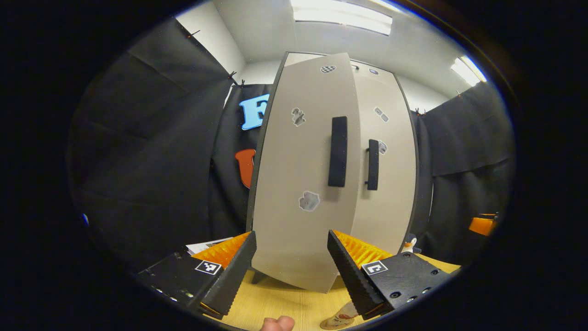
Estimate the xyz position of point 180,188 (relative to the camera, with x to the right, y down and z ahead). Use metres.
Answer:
(-0.645, 0.137, 0.652)

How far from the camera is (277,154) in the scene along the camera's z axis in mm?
365

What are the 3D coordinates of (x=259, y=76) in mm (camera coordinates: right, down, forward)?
(-523, -1598, 1823)

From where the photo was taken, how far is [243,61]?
1837 millimetres

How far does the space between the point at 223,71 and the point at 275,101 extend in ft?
3.491

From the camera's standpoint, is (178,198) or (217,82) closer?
(178,198)

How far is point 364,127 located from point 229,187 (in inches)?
36.00

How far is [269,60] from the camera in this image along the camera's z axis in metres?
1.852

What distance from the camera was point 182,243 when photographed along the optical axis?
1.936 feet

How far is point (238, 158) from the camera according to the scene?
1.001m

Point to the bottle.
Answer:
(339, 317)

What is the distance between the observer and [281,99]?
40.3cm

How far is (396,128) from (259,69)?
2387 mm

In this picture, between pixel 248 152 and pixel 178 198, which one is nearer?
pixel 178 198

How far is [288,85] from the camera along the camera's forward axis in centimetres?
40.5

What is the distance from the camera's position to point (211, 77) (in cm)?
79.1

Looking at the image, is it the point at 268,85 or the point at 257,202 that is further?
the point at 268,85

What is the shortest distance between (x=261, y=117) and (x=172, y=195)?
886 mm
